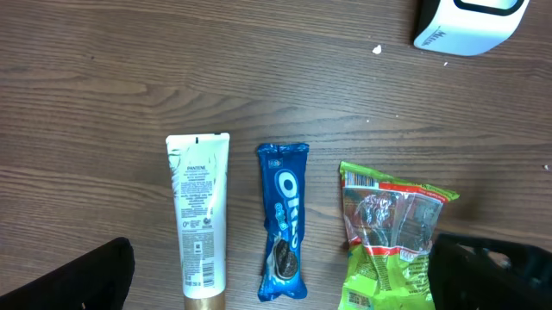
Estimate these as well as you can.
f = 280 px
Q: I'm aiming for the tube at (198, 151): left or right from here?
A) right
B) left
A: B
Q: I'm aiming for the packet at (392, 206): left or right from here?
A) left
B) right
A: B
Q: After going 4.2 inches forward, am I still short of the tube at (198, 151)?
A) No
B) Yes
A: B
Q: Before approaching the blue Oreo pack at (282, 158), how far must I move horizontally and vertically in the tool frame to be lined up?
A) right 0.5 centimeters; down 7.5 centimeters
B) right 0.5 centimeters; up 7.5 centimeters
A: A
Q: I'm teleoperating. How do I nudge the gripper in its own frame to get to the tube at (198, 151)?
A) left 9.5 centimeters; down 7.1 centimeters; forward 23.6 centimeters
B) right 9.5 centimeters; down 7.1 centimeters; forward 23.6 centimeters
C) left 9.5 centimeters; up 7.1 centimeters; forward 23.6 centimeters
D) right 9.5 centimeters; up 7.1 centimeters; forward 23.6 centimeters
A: A
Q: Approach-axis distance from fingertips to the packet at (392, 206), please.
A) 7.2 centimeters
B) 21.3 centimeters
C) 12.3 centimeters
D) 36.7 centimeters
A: B
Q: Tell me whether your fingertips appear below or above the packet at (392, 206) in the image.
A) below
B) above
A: A
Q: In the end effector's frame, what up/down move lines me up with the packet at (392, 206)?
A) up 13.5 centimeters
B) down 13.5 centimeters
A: B
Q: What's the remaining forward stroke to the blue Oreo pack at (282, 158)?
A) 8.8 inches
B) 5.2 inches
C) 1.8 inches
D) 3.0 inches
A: A
